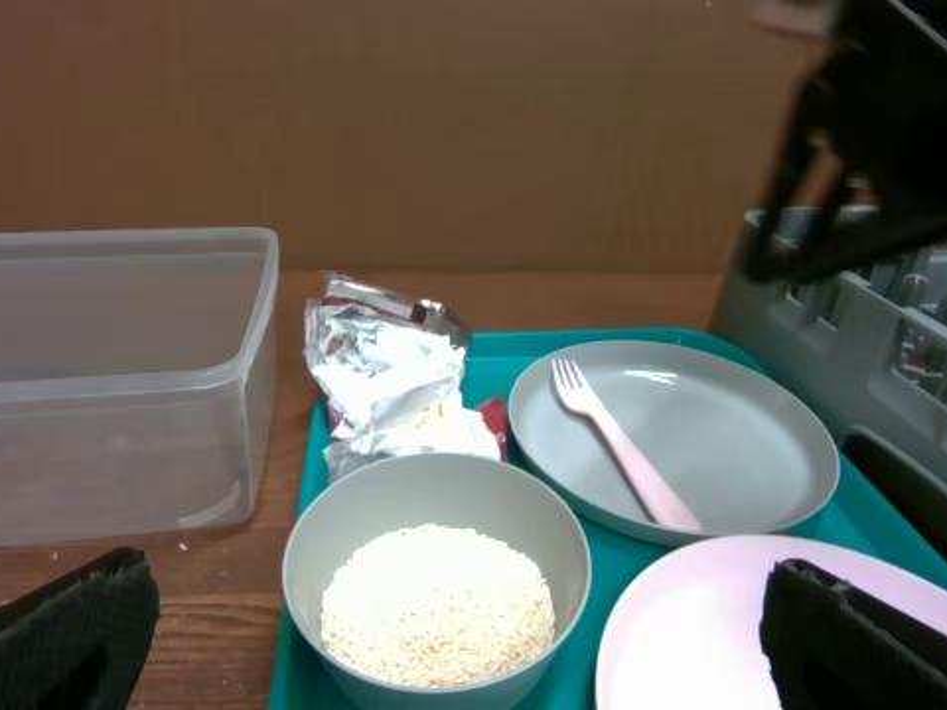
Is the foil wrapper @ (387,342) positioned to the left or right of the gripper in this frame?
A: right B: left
B
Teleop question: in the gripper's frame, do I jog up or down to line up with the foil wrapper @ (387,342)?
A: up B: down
B
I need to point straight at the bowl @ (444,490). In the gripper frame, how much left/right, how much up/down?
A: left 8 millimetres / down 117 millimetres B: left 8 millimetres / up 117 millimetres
A
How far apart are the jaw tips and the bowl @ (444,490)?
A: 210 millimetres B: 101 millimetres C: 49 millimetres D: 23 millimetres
A
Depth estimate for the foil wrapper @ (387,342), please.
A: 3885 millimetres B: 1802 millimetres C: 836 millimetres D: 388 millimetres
D
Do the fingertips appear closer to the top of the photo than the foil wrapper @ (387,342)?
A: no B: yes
A
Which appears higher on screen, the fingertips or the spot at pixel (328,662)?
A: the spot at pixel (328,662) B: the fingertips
B
